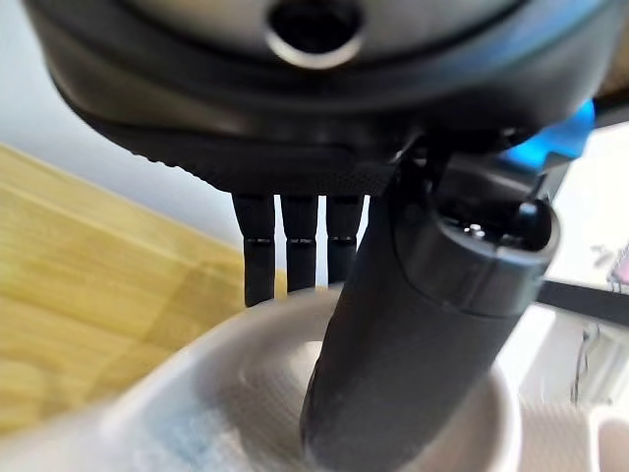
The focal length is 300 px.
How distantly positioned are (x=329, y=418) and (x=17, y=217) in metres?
0.195

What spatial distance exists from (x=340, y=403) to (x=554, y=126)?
7.1cm

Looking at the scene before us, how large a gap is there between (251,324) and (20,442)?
3.29 inches

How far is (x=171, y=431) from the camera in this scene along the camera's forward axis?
0.123 metres

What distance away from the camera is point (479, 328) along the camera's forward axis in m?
0.054

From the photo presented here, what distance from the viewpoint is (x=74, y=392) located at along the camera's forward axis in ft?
0.469

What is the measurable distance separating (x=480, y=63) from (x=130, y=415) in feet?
0.490

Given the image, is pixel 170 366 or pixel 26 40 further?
pixel 26 40

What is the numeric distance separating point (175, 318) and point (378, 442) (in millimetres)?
148

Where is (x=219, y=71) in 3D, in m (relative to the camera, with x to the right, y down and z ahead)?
(-0.016, -0.026, 0.045)

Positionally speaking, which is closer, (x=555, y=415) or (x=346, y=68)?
(x=346, y=68)

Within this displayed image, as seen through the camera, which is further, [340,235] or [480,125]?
[340,235]

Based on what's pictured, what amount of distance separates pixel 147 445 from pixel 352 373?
0.110m

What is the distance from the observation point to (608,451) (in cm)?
16.2

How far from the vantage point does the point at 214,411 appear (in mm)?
127

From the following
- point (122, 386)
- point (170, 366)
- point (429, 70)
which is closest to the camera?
point (429, 70)

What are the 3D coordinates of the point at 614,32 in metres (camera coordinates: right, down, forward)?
(0.036, -0.028, 0.037)

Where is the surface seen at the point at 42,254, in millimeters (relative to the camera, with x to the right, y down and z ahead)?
(-154, 3, 159)

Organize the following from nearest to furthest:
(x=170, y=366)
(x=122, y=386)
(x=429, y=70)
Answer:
(x=429, y=70) → (x=170, y=366) → (x=122, y=386)

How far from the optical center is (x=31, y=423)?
0.428ft

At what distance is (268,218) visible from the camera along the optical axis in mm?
153

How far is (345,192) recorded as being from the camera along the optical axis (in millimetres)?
79

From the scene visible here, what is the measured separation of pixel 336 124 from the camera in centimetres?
5.0
